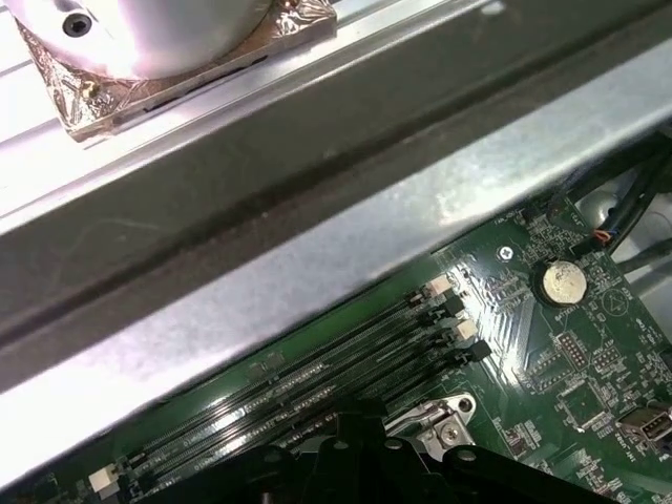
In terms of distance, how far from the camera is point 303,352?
182mm

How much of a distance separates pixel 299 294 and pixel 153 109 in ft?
0.761

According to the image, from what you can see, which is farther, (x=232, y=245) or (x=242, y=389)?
(x=242, y=389)

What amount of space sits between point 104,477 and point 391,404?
0.374 feet

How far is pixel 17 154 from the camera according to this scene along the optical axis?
222mm

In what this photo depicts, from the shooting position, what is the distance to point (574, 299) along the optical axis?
18.4cm

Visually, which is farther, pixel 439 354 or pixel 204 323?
pixel 439 354

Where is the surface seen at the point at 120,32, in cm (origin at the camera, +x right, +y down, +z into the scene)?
(-10.4, -10.9, 19.9)

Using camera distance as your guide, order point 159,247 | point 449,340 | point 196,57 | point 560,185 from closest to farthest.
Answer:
1. point 159,247
2. point 449,340
3. point 560,185
4. point 196,57

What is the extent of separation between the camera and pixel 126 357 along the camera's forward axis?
0.113 ft

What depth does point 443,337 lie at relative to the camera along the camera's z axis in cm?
17.5

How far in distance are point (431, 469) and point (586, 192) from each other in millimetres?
176

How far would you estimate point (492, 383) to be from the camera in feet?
0.595

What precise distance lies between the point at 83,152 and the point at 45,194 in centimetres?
2.9

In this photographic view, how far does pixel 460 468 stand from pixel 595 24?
0.316ft

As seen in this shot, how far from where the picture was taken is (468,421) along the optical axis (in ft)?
0.584

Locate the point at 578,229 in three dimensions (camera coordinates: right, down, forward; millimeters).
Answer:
(116, -13, 197)

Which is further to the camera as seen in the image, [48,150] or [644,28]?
[48,150]

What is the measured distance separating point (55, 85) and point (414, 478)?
256 millimetres

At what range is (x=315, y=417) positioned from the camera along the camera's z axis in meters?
0.175

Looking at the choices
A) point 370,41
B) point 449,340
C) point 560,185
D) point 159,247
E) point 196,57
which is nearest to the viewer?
point 159,247

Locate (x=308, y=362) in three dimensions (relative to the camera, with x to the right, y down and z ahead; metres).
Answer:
(-0.012, 0.046, 0.179)

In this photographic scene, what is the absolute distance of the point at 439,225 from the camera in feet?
0.124
